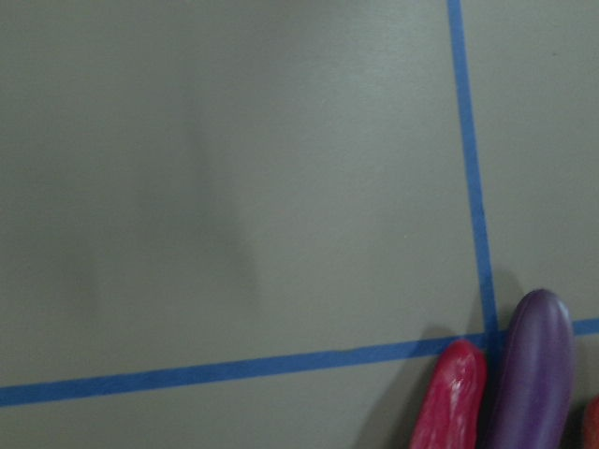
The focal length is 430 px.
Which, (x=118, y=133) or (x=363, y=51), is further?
(x=363, y=51)

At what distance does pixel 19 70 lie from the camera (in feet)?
0.79

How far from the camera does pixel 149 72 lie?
0.830ft

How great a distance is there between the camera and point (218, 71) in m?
0.26

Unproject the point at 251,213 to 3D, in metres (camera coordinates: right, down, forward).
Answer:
(-0.029, -0.007, 0.257)

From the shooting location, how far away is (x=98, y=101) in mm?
247

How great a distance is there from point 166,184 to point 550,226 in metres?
0.25

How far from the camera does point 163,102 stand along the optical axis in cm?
25.3

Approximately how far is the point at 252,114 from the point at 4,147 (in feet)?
0.45

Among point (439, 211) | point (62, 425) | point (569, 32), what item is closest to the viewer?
point (62, 425)

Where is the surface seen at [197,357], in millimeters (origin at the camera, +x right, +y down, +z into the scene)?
(-57, 74, 244)

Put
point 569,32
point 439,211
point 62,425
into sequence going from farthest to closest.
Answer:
point 569,32 → point 439,211 → point 62,425

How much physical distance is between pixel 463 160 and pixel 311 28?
5.08 inches

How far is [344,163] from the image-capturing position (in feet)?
0.88

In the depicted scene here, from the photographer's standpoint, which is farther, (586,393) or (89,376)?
(586,393)

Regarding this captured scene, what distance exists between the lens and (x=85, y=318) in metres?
0.23

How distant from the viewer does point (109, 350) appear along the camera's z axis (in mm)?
236

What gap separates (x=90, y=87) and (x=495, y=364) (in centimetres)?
29.7

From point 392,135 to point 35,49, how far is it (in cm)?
21.5

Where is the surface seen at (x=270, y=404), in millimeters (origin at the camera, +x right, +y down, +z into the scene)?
(-17, 102, 249)

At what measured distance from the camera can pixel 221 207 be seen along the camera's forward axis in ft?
0.83

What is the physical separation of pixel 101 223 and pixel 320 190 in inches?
4.99

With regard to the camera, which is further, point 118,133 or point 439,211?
point 439,211
